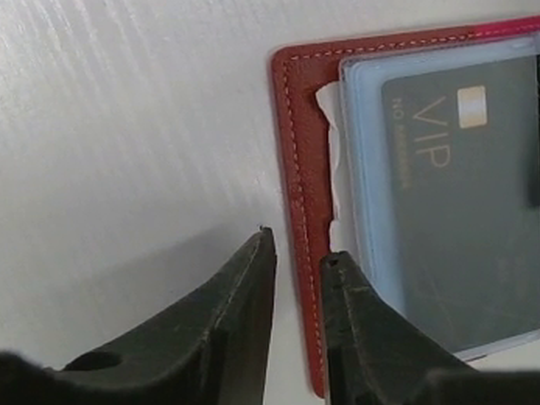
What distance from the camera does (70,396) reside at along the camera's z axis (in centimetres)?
4.2

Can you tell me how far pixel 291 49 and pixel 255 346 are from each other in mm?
75

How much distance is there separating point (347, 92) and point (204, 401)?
97 millimetres

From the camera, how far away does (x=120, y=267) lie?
159mm

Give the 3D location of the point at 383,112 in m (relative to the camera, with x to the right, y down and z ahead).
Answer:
(0.030, -0.024, 0.158)

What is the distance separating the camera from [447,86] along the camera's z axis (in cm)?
16.1

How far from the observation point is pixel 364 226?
6.51 inches

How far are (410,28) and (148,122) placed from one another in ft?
0.247

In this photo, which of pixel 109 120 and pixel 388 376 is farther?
pixel 109 120

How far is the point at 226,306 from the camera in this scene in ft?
0.348

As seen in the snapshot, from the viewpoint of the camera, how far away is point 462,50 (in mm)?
162

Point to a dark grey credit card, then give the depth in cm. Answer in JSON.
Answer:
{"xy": [472, 198], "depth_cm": 17.0}

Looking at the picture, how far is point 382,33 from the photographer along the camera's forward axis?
0.164 metres

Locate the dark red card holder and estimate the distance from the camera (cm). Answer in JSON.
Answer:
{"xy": [302, 119], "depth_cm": 16.2}

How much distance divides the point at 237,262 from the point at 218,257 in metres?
0.032

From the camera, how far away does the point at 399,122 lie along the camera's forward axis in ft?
0.524

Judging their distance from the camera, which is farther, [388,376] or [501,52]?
[501,52]

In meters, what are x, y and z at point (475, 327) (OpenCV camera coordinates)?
(0.063, 0.038, 0.182)
